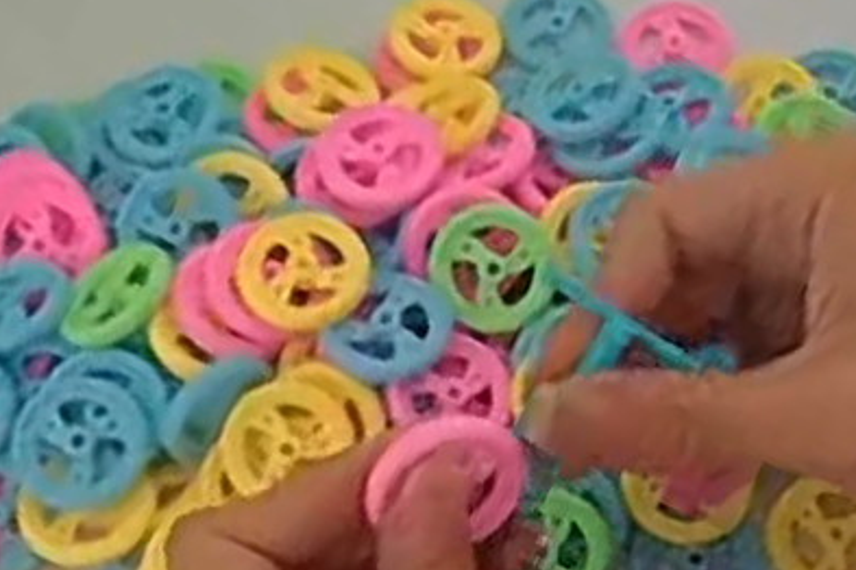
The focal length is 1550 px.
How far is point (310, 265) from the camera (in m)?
0.353
